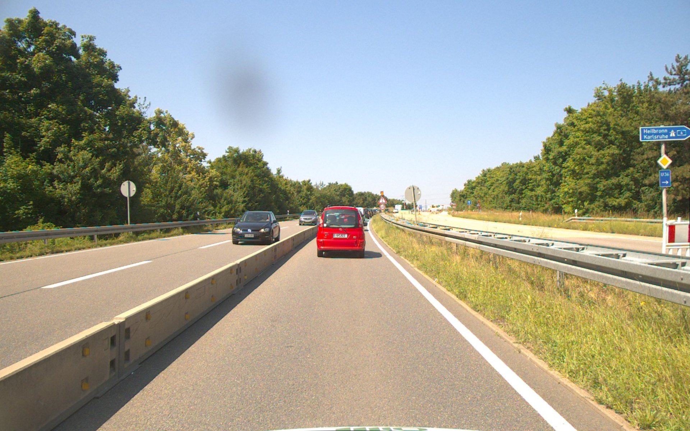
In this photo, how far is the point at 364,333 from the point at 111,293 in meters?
5.50

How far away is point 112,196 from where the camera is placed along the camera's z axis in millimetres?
34124

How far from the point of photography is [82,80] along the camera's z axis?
35.2 m

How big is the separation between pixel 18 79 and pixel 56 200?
7.68m

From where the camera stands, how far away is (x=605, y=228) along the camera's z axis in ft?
109

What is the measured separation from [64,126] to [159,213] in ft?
32.9

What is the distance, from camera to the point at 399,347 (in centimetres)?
652

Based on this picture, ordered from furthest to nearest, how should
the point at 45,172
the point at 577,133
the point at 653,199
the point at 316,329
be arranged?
the point at 577,133, the point at 653,199, the point at 45,172, the point at 316,329

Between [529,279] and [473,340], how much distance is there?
332 centimetres

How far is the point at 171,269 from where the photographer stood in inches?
585

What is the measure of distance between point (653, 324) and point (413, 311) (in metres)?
3.84

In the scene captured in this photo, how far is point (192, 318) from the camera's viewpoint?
290 inches

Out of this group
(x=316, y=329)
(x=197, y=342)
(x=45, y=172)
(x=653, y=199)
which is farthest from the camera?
(x=653, y=199)

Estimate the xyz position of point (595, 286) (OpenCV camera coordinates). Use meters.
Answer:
(3.39, 0.99, 8.04)

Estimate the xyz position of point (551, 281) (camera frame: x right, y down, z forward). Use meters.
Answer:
(2.91, 0.95, 8.42)

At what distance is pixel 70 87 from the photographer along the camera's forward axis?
33808 millimetres

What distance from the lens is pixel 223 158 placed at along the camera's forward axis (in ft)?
239

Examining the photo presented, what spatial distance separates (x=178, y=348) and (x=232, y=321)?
159 cm

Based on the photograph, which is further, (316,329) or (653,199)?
(653,199)

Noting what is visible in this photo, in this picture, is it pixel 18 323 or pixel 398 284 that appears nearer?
pixel 18 323

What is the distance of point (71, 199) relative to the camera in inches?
1158

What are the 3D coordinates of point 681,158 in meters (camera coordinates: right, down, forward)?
(24.37, -3.75, 42.70)

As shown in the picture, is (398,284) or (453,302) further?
(398,284)
